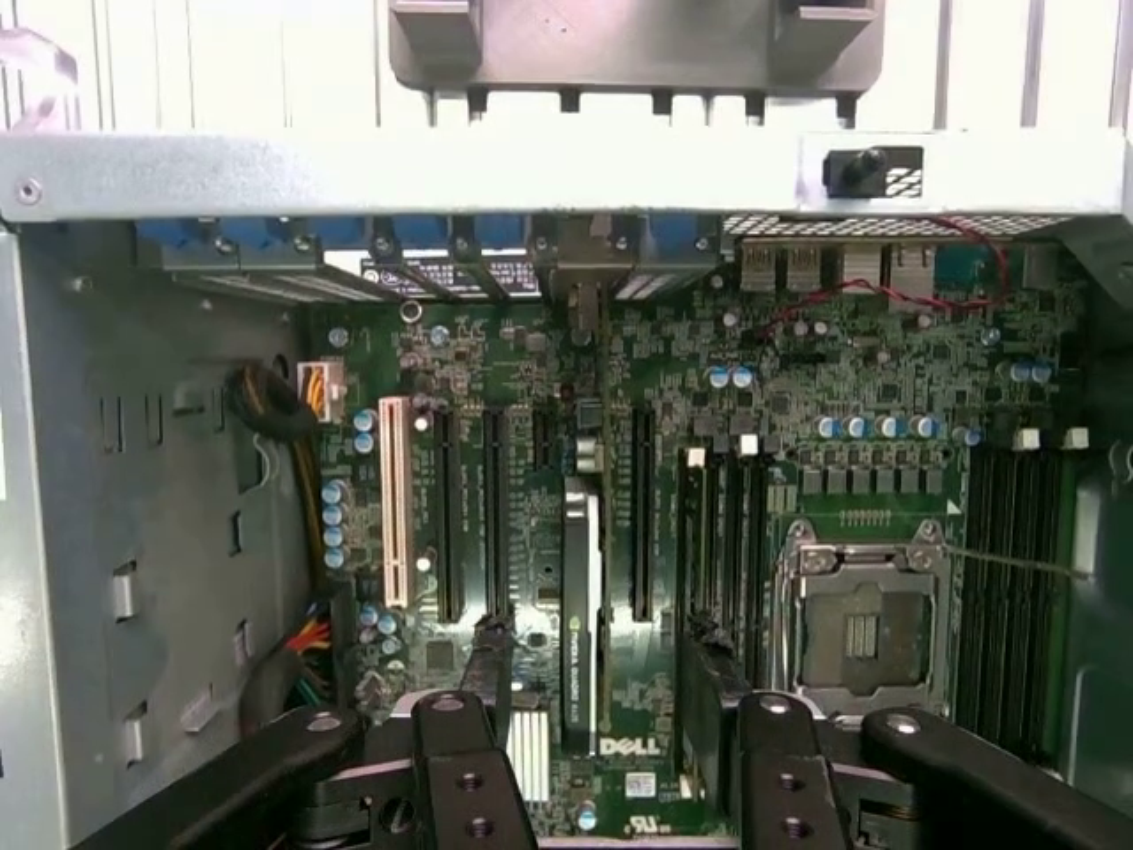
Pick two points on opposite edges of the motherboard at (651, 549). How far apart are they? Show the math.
True size ≈ 30.4 cm
Edges: (350, 590), (1064, 493)
Size in the image = sqrt((1064 - 350)^2 + (590 - 493)^2) = 721 px
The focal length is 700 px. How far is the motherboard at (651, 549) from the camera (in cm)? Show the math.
Distance = focal length * true size / size in the image = 700 * 30.4 / 721 = 29.5 cm
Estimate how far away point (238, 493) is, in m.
0.237
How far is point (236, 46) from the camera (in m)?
0.295
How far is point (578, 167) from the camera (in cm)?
13.6
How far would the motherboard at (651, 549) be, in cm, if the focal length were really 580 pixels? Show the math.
Distance = focal length * true size / size in the image = 580 * 30.4 / 721 = 24.5 cm
